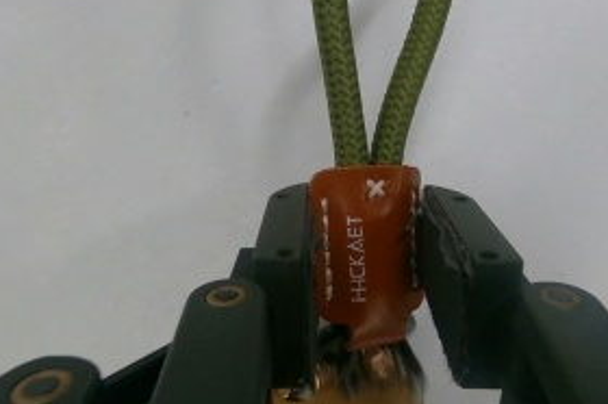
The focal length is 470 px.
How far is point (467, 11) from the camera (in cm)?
13.2
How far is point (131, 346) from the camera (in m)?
0.129
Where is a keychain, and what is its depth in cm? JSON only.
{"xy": [363, 400], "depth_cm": 10.6}
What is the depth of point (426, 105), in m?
0.133
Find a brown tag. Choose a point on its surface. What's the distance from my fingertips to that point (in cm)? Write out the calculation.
Where the fingertips would meet: at (359, 212), depth ≈ 10.8 cm
Brown tag: at (363, 196), depth ≈ 9.5 cm
Forward = object depth − fingertip depth = 9.5 − 10.8 = -1.3 cm
Right of the fingertips ≈ 0.0 cm
Down from the fingertips ≈ -0.3 cm
Straight-line distance = √(forward² + right² + down²) = √((-1.3)² + 0.0² + (-0.3)²) = 1.3 cm
